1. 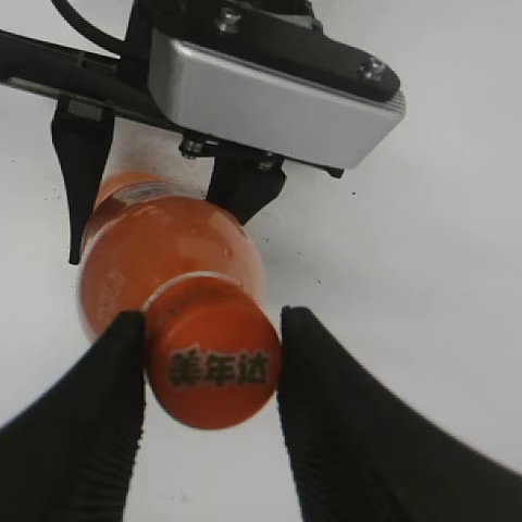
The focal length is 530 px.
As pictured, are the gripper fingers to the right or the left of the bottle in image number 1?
right
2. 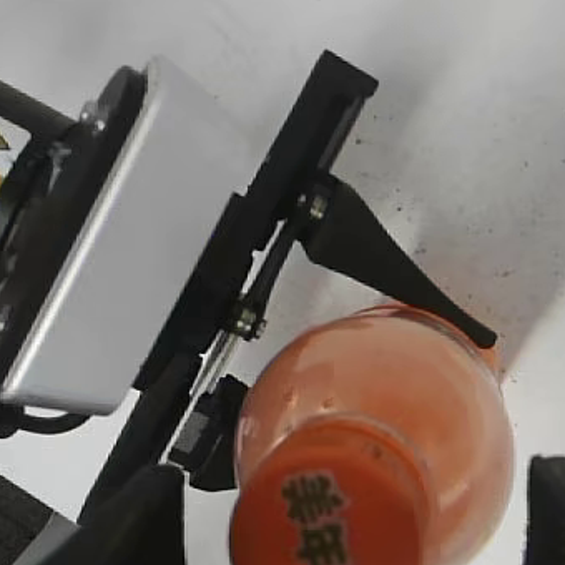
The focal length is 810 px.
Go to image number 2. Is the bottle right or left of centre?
right
